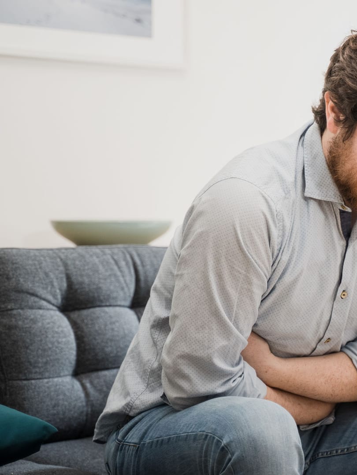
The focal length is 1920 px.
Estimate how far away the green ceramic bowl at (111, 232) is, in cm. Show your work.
Endpoints: (51, 225), (171, 225)
True span ≈ 25.4 cm
Apparent span = 171 - 51 = 120 px
Distance from the camera = focal length × true span / apparent span = 1920 × 25.4 / 120 = 406.4 cm
